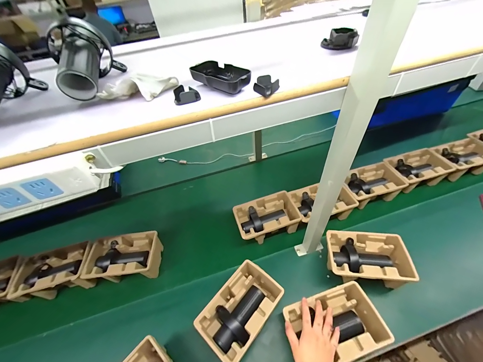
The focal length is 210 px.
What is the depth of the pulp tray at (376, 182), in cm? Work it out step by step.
Edges: (352, 193), (403, 178)
Actual size: about 22.6 cm
Apparent size = sqrt((403 - 352)^2 + (193 - 178)^2) = 53 px
Depth = focal length * actual size / apparent size = 210 * 22.6 / 53 = 89.5 cm
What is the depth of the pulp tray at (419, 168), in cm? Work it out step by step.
Edges: (383, 160), (455, 170)
Actual size: about 32.1 cm
Apparent size = sqrt((455 - 383)^2 + (170 - 160)^2) = 73 px
Depth = focal length * actual size / apparent size = 210 * 32.1 / 73 = 92.3 cm
